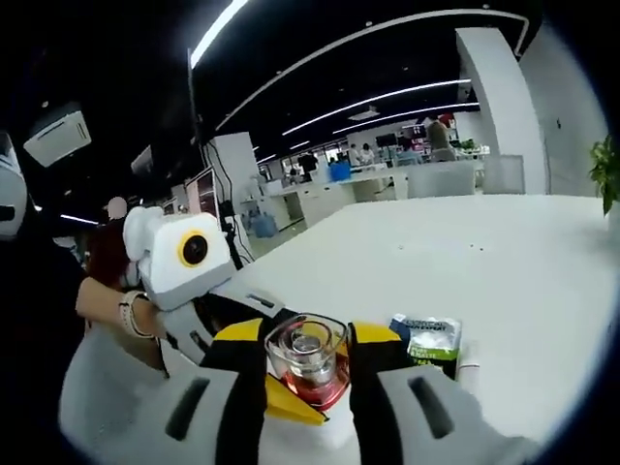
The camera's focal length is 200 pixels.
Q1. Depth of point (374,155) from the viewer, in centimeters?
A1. 512.0 centimeters.

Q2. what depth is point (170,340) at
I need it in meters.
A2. 0.106 meters.

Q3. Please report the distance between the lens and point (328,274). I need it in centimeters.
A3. 49.7 centimeters.

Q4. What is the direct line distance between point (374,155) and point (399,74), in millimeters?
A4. 2552 millimeters.

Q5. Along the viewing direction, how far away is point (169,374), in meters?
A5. 0.246 meters.

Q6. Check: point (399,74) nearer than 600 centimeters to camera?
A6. Yes.

